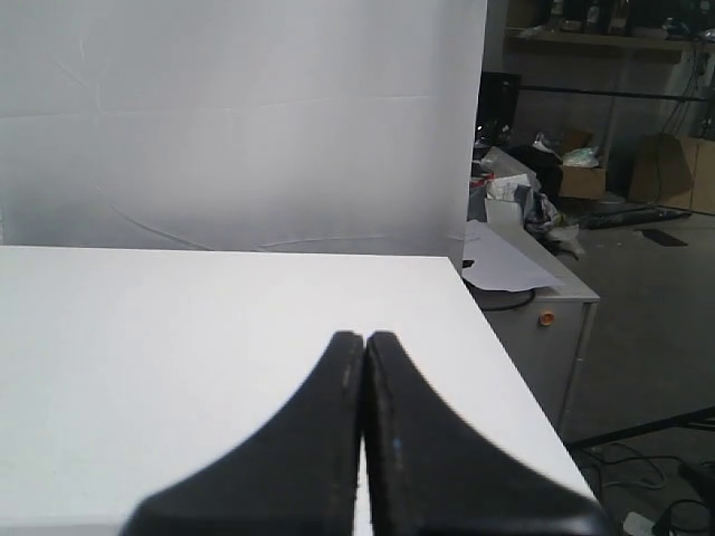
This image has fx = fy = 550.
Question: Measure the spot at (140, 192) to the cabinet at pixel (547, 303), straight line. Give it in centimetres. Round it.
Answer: Just about 69 cm.

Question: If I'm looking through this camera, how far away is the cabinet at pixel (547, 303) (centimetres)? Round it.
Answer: It's 98 cm away.

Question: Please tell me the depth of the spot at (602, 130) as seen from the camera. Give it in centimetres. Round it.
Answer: That's 364 cm.

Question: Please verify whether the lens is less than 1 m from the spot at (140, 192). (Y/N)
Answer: Y

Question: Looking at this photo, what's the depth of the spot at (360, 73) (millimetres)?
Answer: Estimated at 744 mm.

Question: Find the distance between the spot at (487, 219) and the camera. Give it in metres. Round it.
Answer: Close to 2.72 m.

